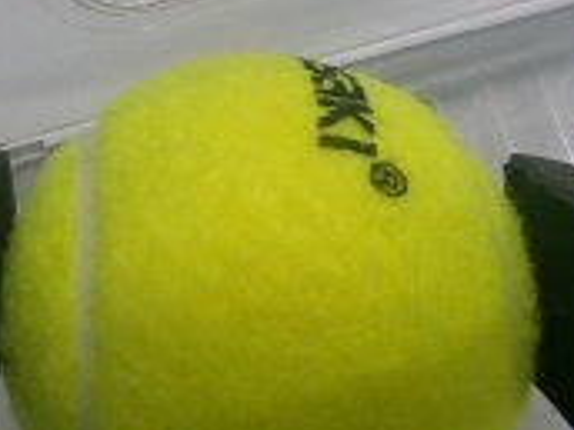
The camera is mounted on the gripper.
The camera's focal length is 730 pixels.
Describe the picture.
A close-up of a fuzzy yellow tennis ball with black lettering, between two dark gripper fingers, with a pale grey surface behind it.
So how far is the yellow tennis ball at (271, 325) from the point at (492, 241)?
3.2 centimetres.
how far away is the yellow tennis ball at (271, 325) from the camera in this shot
7.5 centimetres.
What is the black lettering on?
The black lettering is on a yellow tennis ball.
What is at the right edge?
It is a dark gripper finger.
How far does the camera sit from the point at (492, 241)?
9.1 centimetres.
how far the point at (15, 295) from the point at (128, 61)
7.2 centimetres.
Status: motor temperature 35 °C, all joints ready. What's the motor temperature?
35 °C
